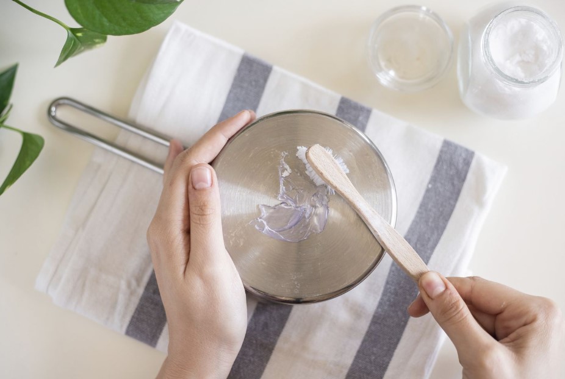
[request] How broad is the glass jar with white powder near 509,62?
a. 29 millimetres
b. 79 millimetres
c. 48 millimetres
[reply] b
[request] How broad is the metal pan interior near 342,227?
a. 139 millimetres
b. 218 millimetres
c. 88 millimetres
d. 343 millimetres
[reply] a
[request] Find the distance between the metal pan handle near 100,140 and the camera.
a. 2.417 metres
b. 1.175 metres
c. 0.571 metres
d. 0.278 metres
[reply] c
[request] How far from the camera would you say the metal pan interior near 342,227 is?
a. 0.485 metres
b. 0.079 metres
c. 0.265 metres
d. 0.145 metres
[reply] a
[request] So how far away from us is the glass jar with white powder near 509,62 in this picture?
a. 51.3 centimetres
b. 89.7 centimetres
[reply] a
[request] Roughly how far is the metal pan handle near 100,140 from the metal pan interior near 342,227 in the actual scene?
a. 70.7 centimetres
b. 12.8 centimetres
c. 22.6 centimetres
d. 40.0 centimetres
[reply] c
